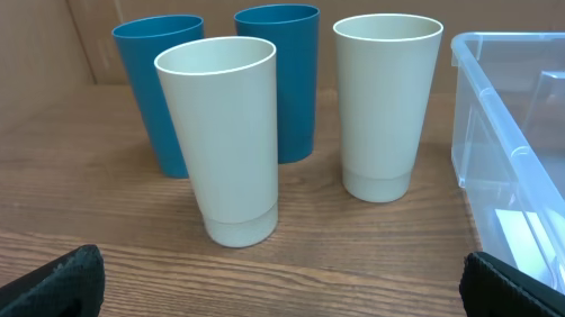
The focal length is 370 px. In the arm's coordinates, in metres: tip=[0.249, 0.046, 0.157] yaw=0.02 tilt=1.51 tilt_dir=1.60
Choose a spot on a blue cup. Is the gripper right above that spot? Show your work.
Blue cup: at (280, 27)
Spot straight below the gripper: below the picture
Error right in the picture ≈ -0.006 m
Error up in the picture ≈ 0.285 m
Picture right, in the arm's axes = (cos(yaw), sin(yaw)) = (cos(0.02), sin(0.02)) = (1.000, 0.020)
Picture up, in the arm's axes = (-sin(yaw), cos(yaw)) = (-0.020, 1.000)
Move = error right * picture right + error up * picture up = -0.006 * (1.000, 0.020) + 0.285 * (-0.020, 1.000) = (-0.012, 0.285) m
Target = tip + move = (0.249, 0.046) + (-0.012, 0.285) = (0.237, 0.331) m
Distance to move = sqrt((-0.012)^2 + 0.285^2) = 0.285 m
Lined up (within 0.02 m)? 0.285 >= 0.02, so no
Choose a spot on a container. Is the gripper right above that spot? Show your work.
Container: at (550, 84)
Spot straight below the gripper: below the picture
Error right in the picture ≈ 0.271 m
Error up in the picture ≈ 0.288 m
Picture right, in the arm's axes = (cos(yaw), sin(yaw)) = (cos(0.02), sin(0.02)) = (1.000, 0.020)
Picture up, in the arm's axes = (-sin(yaw), cos(yaw)) = (-0.020, 1.000)
Move = error right * picture right + error up * picture up = 0.271 * (1.000, 0.020) + 0.288 * (-0.020, 1.000) = (0.265, 0.293) m
Target = tip + move = (0.249, 0.046) + (0.265, 0.293) = (0.514, 0.339) m
Distance to move = sqrt(0.265^2 + 0.293^2) = 0.395 m
Lined up (within 0.02 m)? 0.395 >= 0.02, so no
